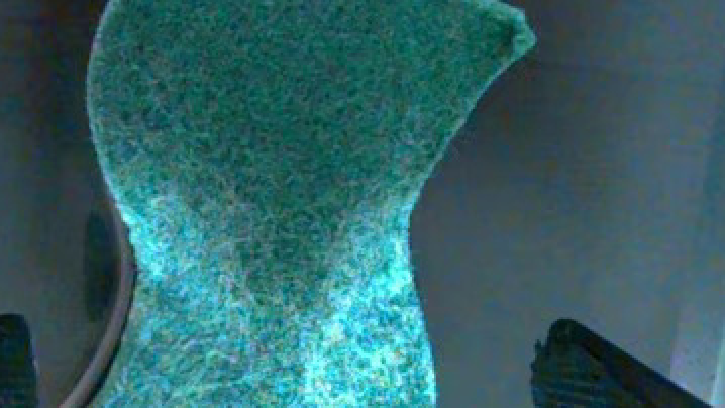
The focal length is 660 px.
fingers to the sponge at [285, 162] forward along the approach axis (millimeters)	27
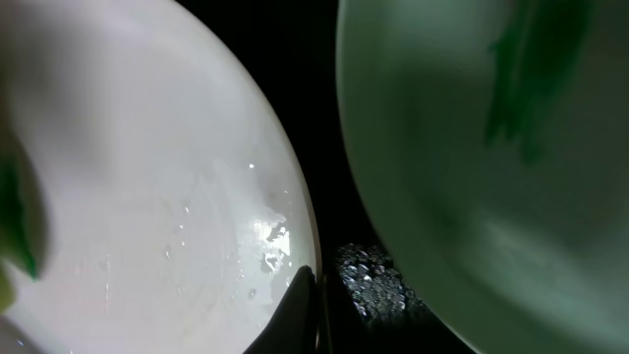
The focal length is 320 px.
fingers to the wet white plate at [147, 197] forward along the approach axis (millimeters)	34
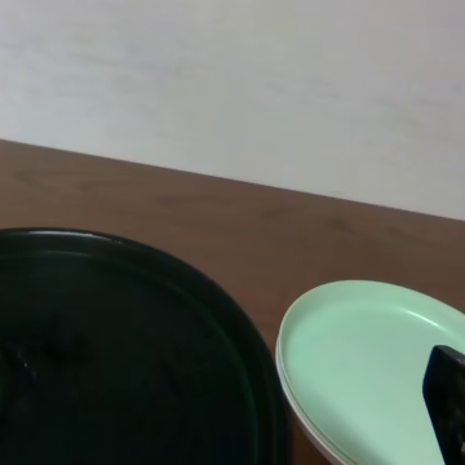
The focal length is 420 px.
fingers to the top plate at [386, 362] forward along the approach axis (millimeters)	179
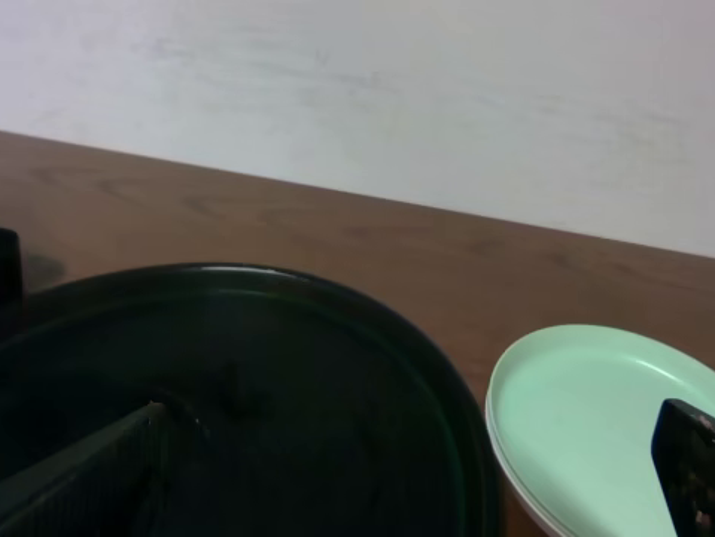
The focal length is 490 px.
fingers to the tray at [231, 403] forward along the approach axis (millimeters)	171
